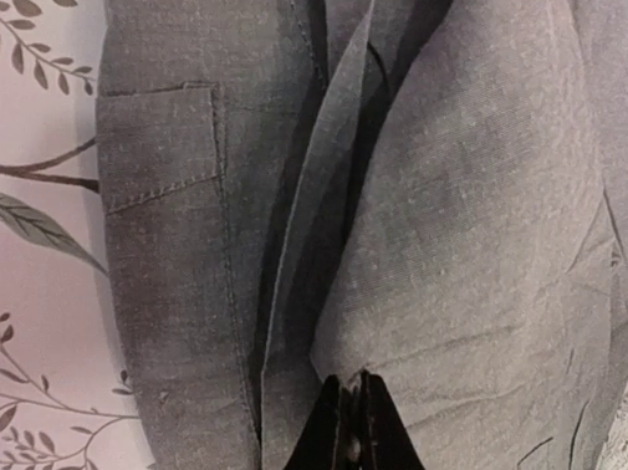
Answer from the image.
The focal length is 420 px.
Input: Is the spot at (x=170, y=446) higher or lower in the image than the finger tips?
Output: lower
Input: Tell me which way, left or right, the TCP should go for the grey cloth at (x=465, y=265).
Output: right
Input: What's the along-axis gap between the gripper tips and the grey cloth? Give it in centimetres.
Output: approximately 5.3 centimetres
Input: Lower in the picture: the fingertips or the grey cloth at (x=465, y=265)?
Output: the fingertips
